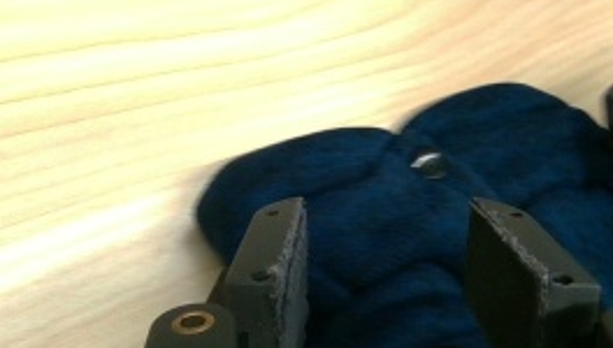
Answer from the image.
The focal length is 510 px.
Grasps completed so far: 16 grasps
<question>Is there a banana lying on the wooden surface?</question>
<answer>No, there isn't.</answer>
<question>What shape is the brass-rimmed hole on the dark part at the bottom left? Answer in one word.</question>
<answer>Round</answer>
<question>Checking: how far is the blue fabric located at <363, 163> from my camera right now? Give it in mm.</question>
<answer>151 mm</answer>
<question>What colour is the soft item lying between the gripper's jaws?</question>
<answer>Dark blue</answer>
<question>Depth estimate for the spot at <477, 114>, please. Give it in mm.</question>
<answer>193 mm</answer>
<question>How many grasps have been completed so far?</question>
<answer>So far, 16 grasps have been completed.</answer>
